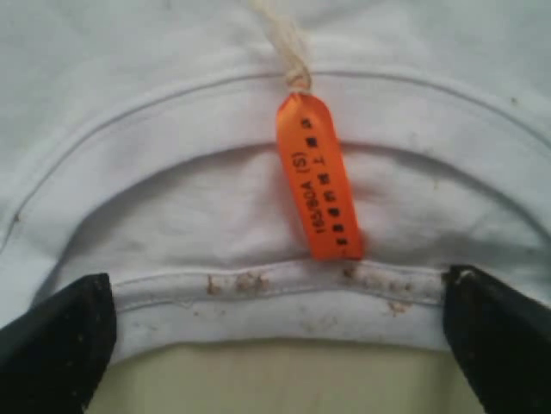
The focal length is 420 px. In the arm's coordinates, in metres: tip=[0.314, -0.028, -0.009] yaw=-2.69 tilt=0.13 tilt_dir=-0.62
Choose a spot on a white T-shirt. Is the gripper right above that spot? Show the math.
White T-shirt: pixel (142, 177)
Spot straight below the gripper: (281, 287)
Gap right in the image ≈ -0.040 m
Gap up in the image ≈ 0.034 m
Image right, in the arm's axes = (cos(yaw), sin(yaw)) = (cos(-2.69), sin(-2.69)) = (-0.900, -0.436)
Image up, in the arm's axes = (-sin(yaw), cos(yaw)) = (0.436, -0.900)
Move = gap right · image right + gap up · image up = -0.040 · (-0.900, -0.436) + 0.034 · (0.436, -0.900) = (0.051, -0.013) m
Goal = tip + move = (0.314, -0.028) + (0.051, -0.013) = (0.365, -0.041) m
Length of the move = √(0.051² + (-0.013)²) = 0.053 m
Lined up (within 0.02 m)? 0.053 ≥ 0.02, so no
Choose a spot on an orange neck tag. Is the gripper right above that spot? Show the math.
Orange neck tag: pixel (308, 146)
Spot straight below the gripper: (281, 287)
Gap right in the image ≈ 0.007 m
Gap up in the image ≈ 0.044 m
Image right, in the arm's axes = (cos(yaw), sin(yaw)) = (cos(-2.69), sin(-2.69)) = (-0.900, -0.436)
Image up, in the arm's axes = (-sin(yaw), cos(yaw)) = (0.436, -0.900)
Move = gap right · image right + gap up · image up = 0.007 · (-0.900, -0.436) + 0.044 · (0.436, -0.900) = (0.013, -0.043) m
Goal = tip + move = (0.314, -0.028) + (0.013, -0.043) = (0.327, -0.071) m
Length of the move = √(0.013² + (-0.043)²) = 0.045 m
Lined up (within 0.02 m)? 0.045 ≥ 0.02, so no
